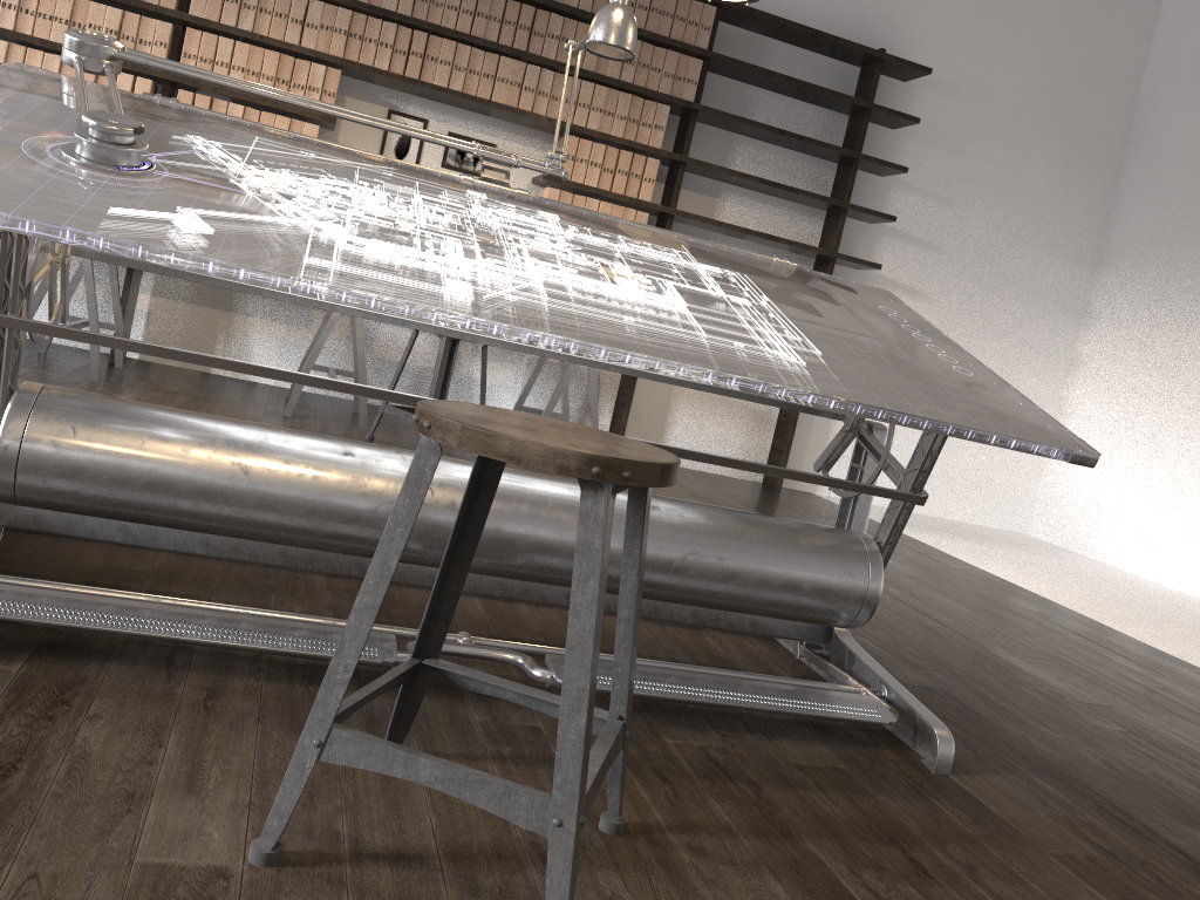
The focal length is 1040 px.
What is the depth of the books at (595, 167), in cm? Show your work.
Edges: (599, 143), (590, 186)
Physical size ≈ 22.7 cm
Apparent size = √((599 − 590)² + (186 − 143)²) = 44 px
Distance = focal length × physical size ÷ apparent size = 1040 × 22.7 ÷ 44 = 536.5 cm
